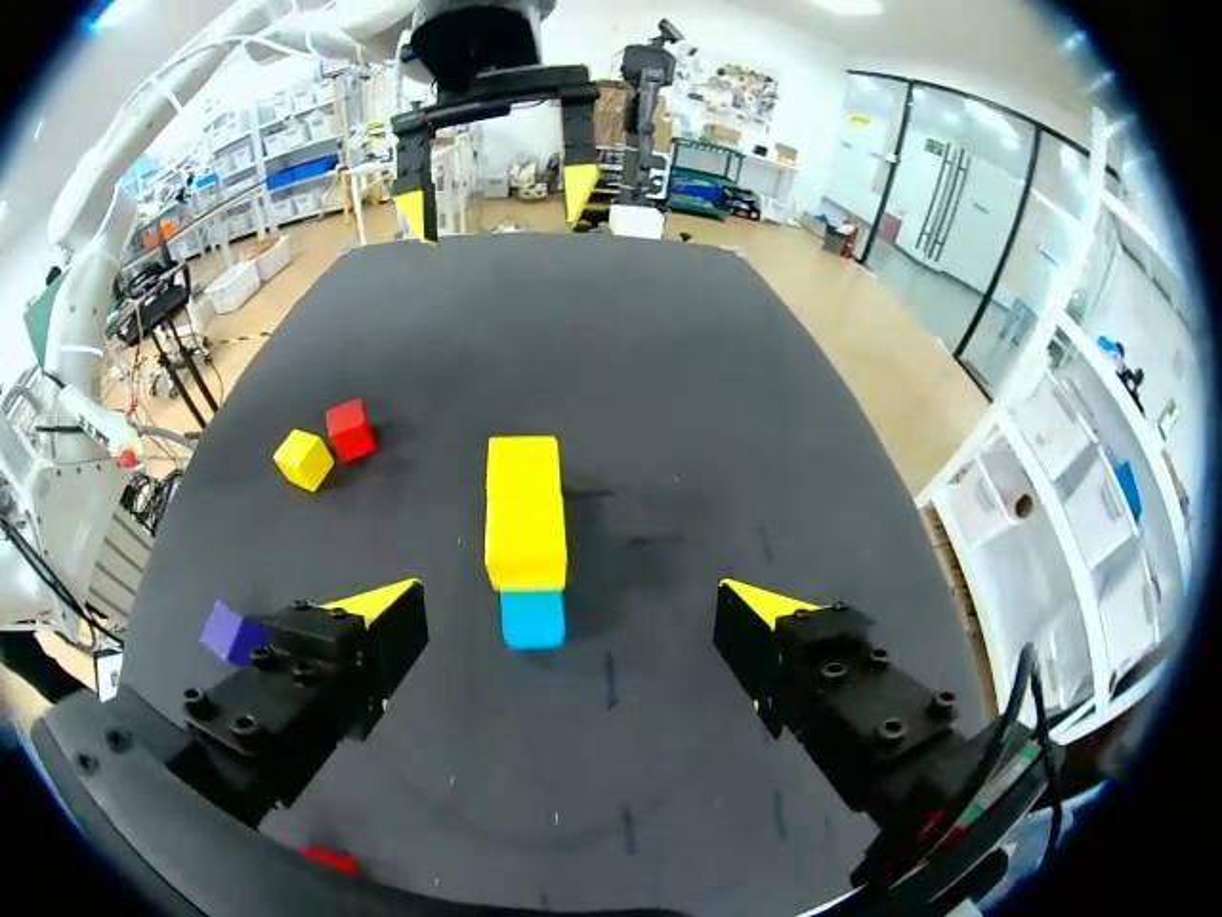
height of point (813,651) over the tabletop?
about 6.1 inches
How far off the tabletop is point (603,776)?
about 0.0 inches
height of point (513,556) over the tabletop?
about 3.4 inches
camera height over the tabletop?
about 8.8 inches
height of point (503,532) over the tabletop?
about 3.5 inches
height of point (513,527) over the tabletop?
about 3.5 inches
